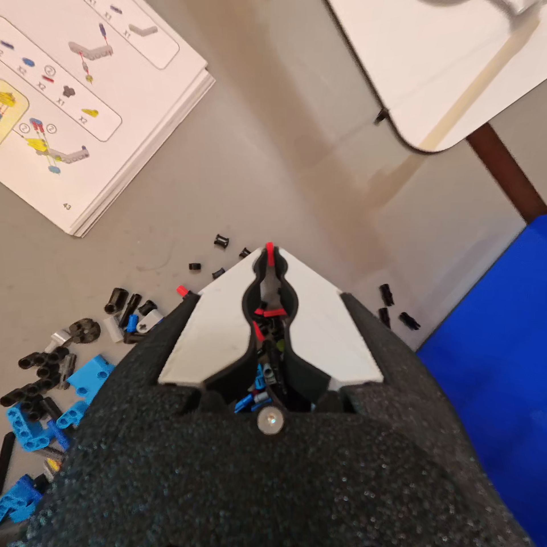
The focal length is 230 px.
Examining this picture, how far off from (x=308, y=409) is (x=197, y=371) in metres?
0.131

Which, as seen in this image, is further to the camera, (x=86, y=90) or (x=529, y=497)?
(x=86, y=90)

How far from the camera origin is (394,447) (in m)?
0.047

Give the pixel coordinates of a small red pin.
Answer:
(269, 253)

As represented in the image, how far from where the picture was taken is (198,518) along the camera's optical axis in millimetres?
39

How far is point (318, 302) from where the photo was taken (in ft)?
0.296

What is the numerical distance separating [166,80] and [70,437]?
0.766 feet

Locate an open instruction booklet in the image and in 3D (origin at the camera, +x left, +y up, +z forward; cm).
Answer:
(89,118), at (10.5, 8.8, 13.1)

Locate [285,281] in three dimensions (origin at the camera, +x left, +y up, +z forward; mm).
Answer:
(-5, -4, 104)

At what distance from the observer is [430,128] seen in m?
0.154

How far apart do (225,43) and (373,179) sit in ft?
0.405

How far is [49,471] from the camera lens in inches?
5.99

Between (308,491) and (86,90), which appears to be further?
(86,90)

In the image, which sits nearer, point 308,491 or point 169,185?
point 308,491

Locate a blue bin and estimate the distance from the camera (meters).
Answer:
(488, 355), 0.132 meters

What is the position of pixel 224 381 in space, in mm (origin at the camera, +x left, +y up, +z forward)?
(14, -31, 66)

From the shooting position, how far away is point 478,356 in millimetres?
137

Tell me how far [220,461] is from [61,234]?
0.536ft

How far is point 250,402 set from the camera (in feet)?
0.527

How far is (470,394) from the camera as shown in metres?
0.125
